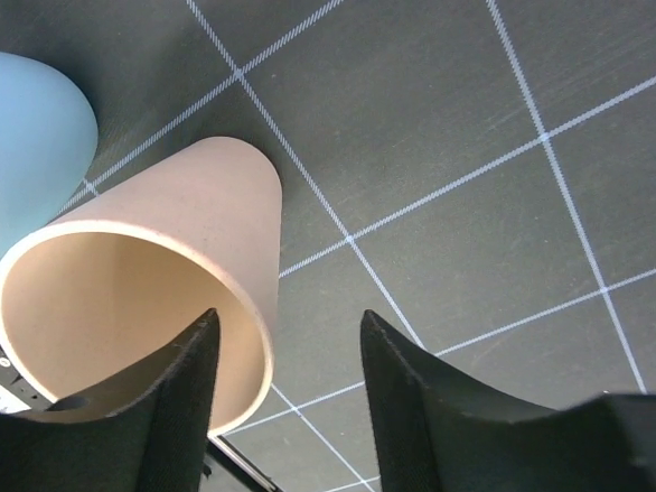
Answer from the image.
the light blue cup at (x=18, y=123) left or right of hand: left
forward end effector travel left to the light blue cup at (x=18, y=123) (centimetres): 6.5
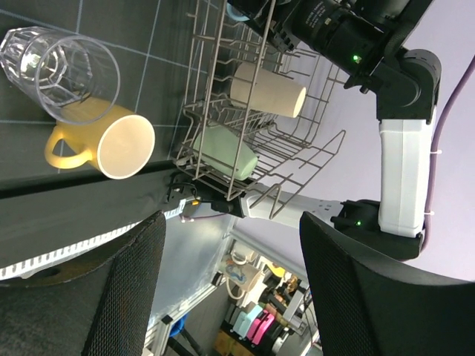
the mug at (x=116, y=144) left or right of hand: left
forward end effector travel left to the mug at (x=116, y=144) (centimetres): 15.9
